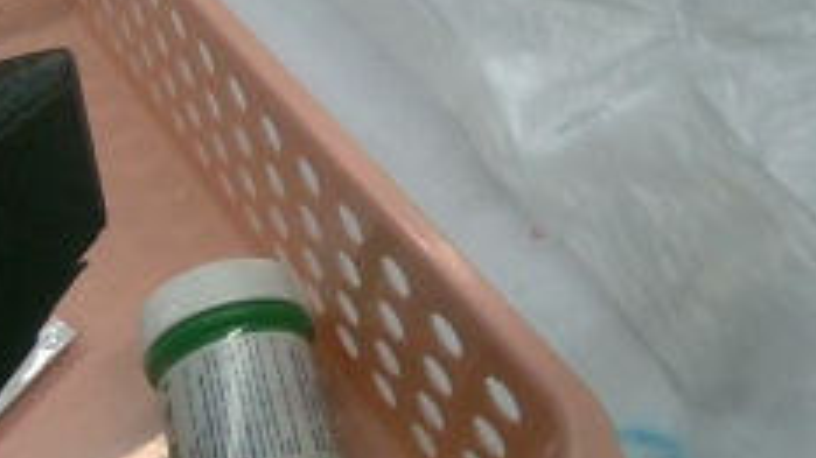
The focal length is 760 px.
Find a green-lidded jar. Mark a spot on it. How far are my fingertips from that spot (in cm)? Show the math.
Where the fingertips would meet: at (472, 90), depth ≈ 10.8 cm
Green-lidded jar: at (246, 421), depth ≈ 15.3 cm
Ahead = object depth - fingertip depth = 15.3 - 10.8 = 4.5 cm
Right of the fingertips ≈ -4.3 cm
Down from the fingertips ≈ 6.5 cm
Distance = √(ahead² + right² + down²) = √(4.5² + (-4.3)² + 6.5²) = 9.0 cm
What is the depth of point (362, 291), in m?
0.16
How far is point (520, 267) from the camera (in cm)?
22.6
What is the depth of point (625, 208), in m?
0.24
